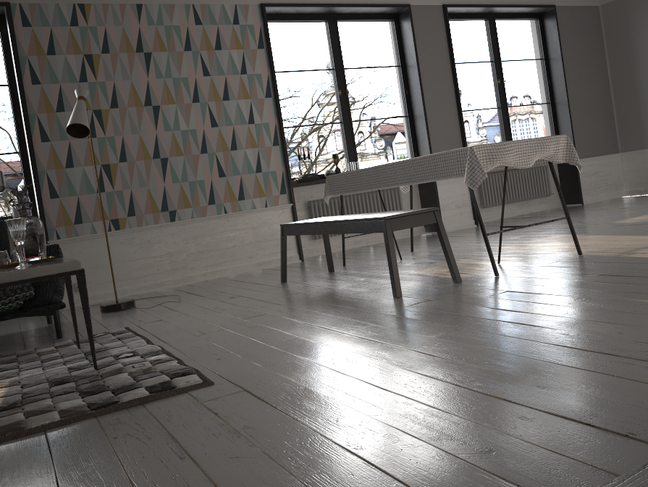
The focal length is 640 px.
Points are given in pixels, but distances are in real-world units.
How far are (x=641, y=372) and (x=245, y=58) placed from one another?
5.24m

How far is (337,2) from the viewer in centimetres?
673

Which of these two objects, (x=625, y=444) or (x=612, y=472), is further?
(x=625, y=444)

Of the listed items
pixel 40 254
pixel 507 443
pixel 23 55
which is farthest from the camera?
pixel 23 55

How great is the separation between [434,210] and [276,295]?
1284 millimetres

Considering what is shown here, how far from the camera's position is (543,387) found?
181 cm

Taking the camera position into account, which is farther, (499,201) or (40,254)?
(499,201)

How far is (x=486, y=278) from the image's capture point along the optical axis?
12.4ft

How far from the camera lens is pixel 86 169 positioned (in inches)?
221

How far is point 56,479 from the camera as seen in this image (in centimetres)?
173

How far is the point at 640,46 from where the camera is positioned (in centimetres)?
814

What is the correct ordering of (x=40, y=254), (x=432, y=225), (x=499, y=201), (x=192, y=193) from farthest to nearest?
(x=499, y=201) → (x=432, y=225) → (x=192, y=193) → (x=40, y=254)

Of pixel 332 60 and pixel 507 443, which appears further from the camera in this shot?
pixel 332 60

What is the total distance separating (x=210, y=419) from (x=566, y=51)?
25.7 feet

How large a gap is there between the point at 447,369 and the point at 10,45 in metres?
5.00

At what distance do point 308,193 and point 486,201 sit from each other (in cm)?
241

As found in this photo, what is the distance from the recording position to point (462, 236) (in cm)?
654

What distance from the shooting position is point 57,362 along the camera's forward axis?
318 cm

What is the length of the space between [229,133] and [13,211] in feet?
6.65

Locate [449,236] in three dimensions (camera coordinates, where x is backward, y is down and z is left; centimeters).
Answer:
(-673, -7, -133)

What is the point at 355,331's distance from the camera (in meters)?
2.90

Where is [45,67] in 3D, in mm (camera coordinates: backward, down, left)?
(-5464, -1507, 2392)

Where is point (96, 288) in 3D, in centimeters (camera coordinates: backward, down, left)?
(-566, 39, 199)
